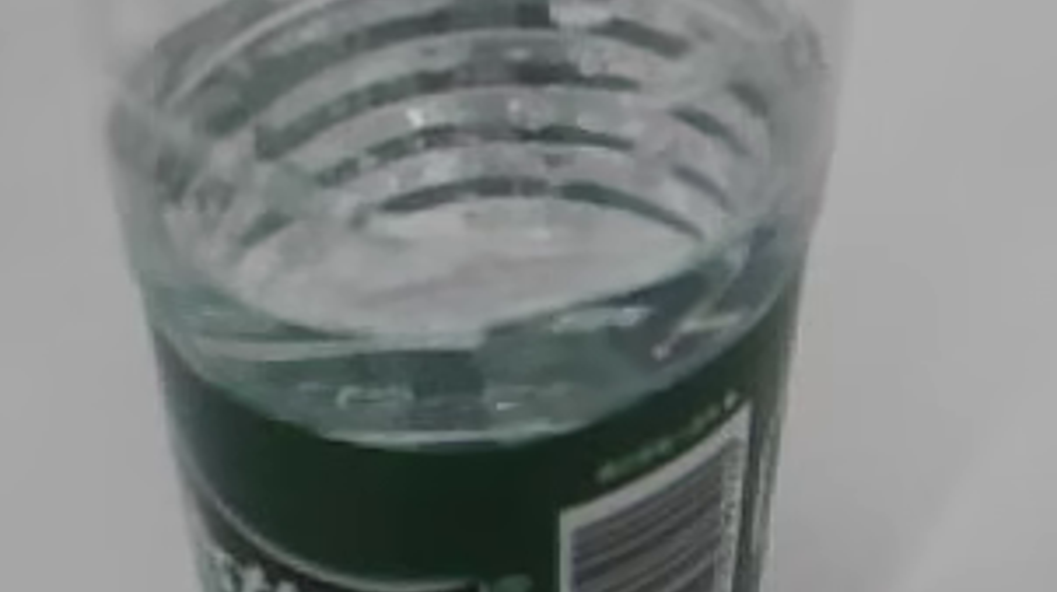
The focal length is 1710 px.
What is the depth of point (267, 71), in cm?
12.3
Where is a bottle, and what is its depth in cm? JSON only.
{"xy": [579, 159], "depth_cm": 12.3}
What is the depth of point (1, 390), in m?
0.253
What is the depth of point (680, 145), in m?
0.125
